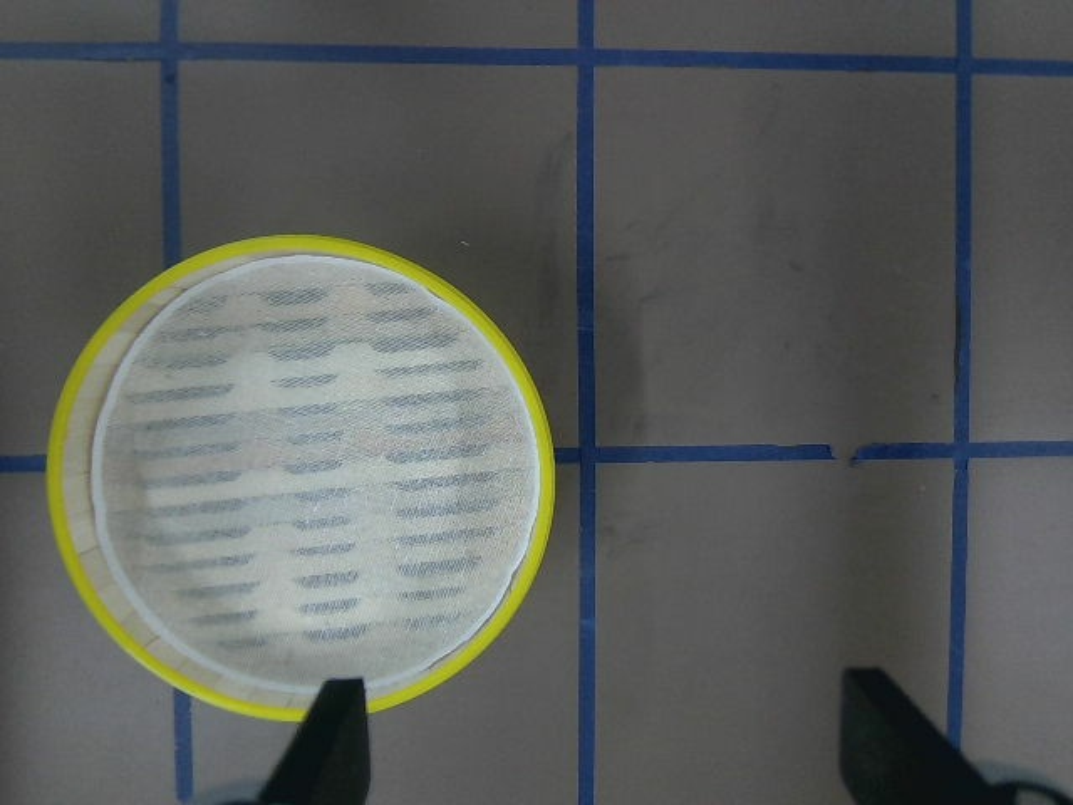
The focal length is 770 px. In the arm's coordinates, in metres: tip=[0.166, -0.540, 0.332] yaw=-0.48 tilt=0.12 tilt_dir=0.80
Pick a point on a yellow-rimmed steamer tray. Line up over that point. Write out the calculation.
Yellow-rimmed steamer tray: pixel (304, 465)
Spot straight below the gripper: (550, 527)
Error right in the picture ≈ -0.129 m
Error up in the picture ≈ 0.032 m
Picture right, in the arm's axes = (cos(yaw), sin(yaw)) = (cos(-0.48), sin(-0.48)) = (0.887, -0.462)
Picture up, in the arm's axes = (-sin(yaw), cos(yaw)) = (0.462, 0.887)
Move = error right × picture right + error up × picture up = -0.129 × (0.887, -0.462) + 0.032 × (0.462, 0.887) = (-0.100, 0.088) m
Target = tip + move = (0.166, -0.540) + (-0.100, 0.088) = (0.066, -0.452) m
Distance to move = √((-0.100)² + 0.088²) = 0.133 m
Lined up to begin with (within 0.02 m)? 0.133 ≥ 0.02, so no
